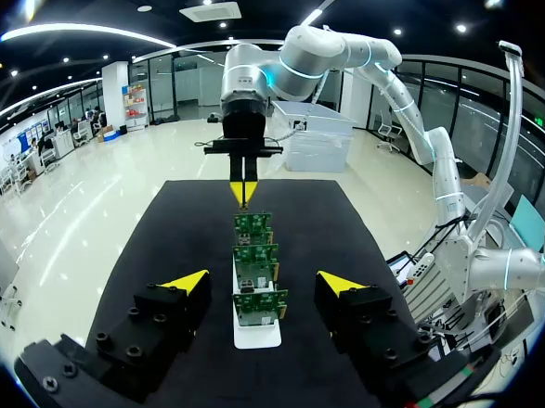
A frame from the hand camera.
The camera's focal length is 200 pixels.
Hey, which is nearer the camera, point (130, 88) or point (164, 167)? point (164, 167)
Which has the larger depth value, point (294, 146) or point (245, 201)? point (294, 146)
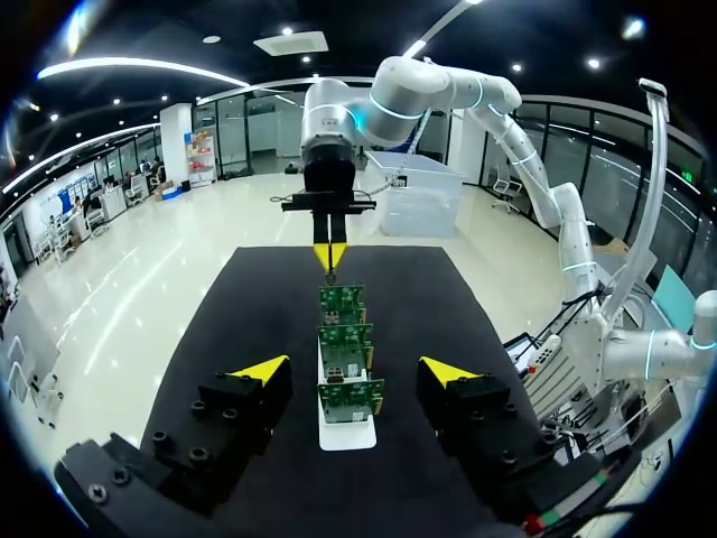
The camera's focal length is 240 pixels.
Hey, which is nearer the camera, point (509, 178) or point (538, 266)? point (538, 266)
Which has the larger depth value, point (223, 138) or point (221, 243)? point (223, 138)
